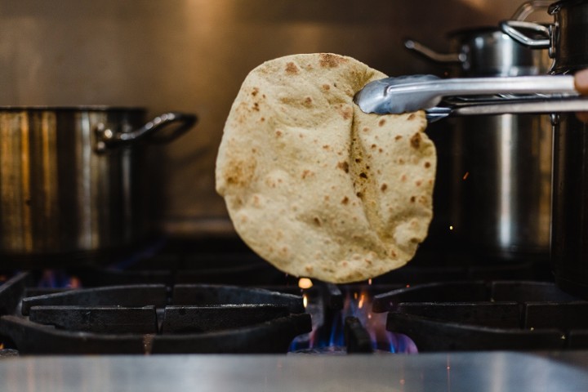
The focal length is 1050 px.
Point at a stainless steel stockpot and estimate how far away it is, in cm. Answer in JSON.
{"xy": [493, 158], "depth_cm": 119.5}
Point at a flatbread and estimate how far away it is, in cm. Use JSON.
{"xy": [323, 171], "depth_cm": 87.8}
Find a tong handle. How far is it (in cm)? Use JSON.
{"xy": [494, 86], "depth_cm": 79.7}
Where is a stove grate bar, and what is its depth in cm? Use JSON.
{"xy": [97, 318], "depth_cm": 91.6}
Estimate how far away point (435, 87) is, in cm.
82.1
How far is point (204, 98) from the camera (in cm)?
129.4
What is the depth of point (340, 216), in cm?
87.0
